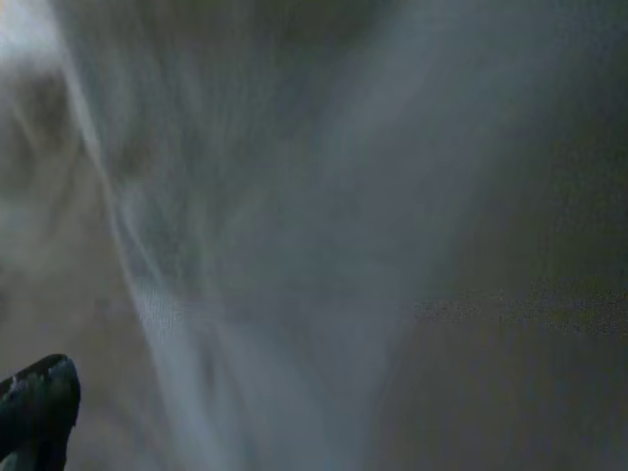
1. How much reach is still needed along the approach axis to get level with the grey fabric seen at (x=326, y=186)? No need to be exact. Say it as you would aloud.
Eleven centimetres.
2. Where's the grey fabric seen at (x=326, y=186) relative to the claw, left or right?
Right.
